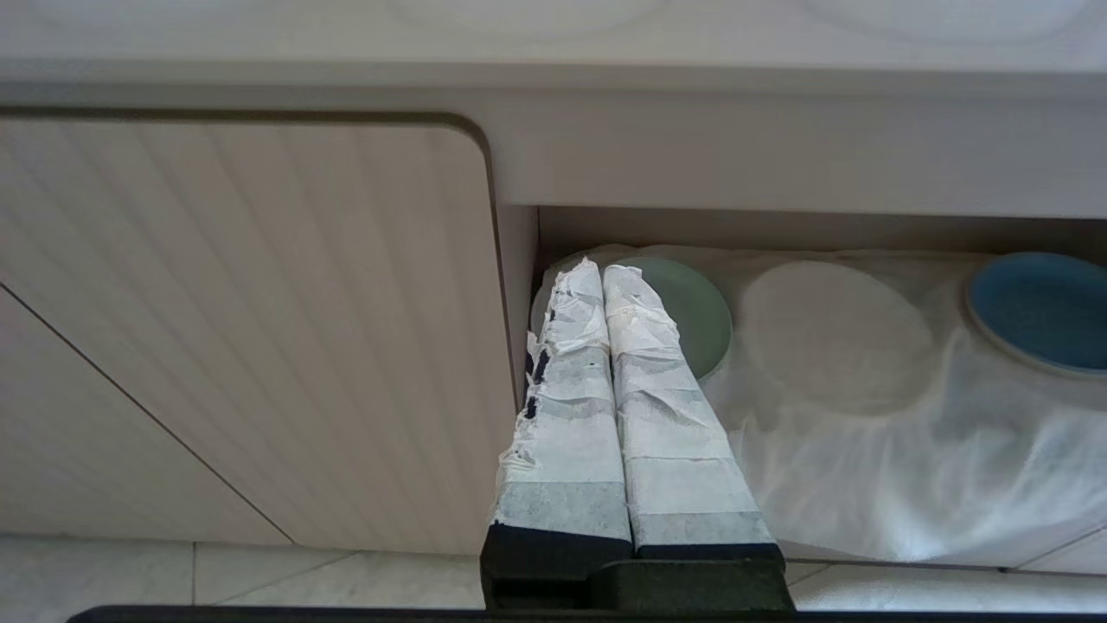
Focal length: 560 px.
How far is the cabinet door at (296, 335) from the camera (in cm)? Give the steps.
True size ~ 37.8 cm
Endpoints: (57, 330), (504, 340)
Size in the image = sqrt((504 - 57)**2 + (340 - 330)**2) = 447 px
Depth = focal length * true size / size in the image = 560 * 37.8 / 447 = 47.4 cm
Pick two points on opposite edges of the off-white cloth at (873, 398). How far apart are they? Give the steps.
True size ~ 41.3 cm
Endpoints: (870, 559), (877, 251)
Size in the image = sqrt((877 - 870)**2 + (559 - 251)**2) = 308 px
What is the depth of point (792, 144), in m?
0.31
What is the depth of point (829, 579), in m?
0.94
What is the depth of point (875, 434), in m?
0.61
